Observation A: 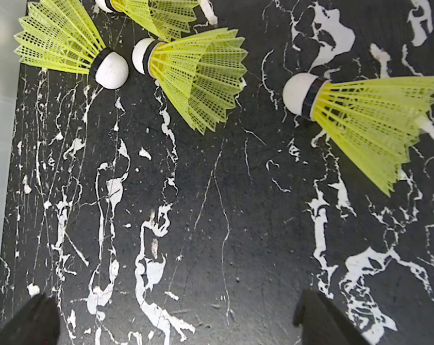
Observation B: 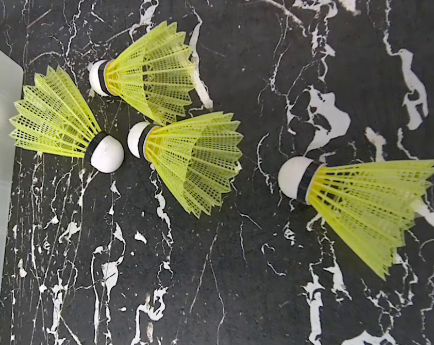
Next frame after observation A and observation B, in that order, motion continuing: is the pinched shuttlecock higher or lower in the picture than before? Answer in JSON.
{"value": "lower"}
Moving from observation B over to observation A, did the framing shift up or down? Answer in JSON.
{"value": "down"}
